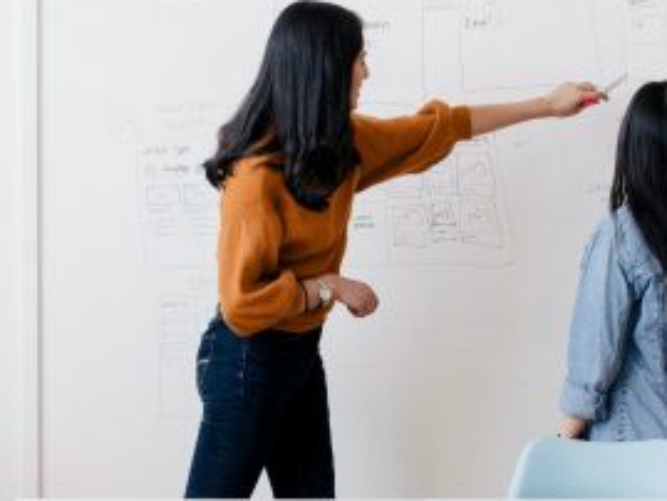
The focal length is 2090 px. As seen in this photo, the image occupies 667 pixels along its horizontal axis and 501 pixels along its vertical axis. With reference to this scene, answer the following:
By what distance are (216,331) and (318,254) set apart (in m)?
0.28

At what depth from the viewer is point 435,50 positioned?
509 centimetres

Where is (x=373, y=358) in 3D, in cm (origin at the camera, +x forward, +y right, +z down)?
(514, 10, 27)

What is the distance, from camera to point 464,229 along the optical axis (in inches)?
201

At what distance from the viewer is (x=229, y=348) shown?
14.8 ft

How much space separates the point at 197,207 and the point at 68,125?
376mm

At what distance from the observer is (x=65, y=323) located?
5.20 metres

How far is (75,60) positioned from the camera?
518 cm

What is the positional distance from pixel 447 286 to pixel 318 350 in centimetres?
44

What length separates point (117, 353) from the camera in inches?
204

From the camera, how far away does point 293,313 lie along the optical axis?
444cm

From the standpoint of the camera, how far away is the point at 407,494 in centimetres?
514

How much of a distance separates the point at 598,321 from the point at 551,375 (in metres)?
0.83

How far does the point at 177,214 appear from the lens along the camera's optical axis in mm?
5165

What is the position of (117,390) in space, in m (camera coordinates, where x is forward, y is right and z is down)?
(5.19, -0.53, 0.35)

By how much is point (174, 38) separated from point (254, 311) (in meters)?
1.02

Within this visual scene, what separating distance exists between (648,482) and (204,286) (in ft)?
4.78

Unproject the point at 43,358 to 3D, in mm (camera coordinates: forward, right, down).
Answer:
(5206, -718, 268)
